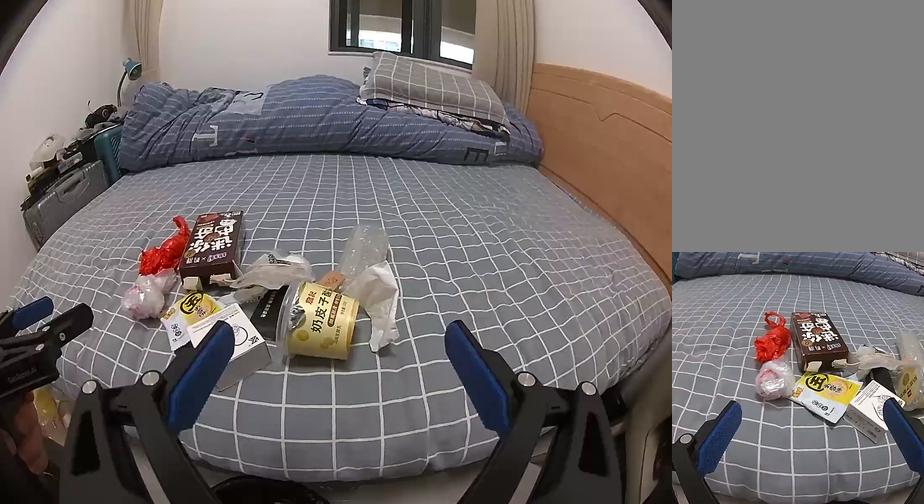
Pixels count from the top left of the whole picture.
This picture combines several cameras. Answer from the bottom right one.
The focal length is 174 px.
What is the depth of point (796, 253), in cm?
80.0
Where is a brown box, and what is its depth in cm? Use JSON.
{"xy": [819, 342], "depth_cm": 33.9}
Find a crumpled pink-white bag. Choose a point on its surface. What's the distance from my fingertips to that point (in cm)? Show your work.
Where the fingertips would meet: pixel (811, 400), depth: about 13.1 cm
Crumpled pink-white bag: pixel (774, 381), depth: about 25.3 cm
Forward = object depth - fingertip depth = 25.3 - 13.1 = 12.2 cm
Right of the fingertips: about -5.5 cm
Down from the fingertips: about 0.5 cm
Distance = sqrt(forward^2 + right^2 + down^2) = sqrt(12.2^2 + (-5.5)^2 + 0.5^2) = 13.4 cm
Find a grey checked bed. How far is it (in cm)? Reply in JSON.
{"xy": [700, 367], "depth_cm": 30.1}
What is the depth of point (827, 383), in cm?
30.5
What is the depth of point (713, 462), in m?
0.060
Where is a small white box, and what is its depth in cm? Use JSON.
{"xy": [870, 412], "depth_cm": 22.6}
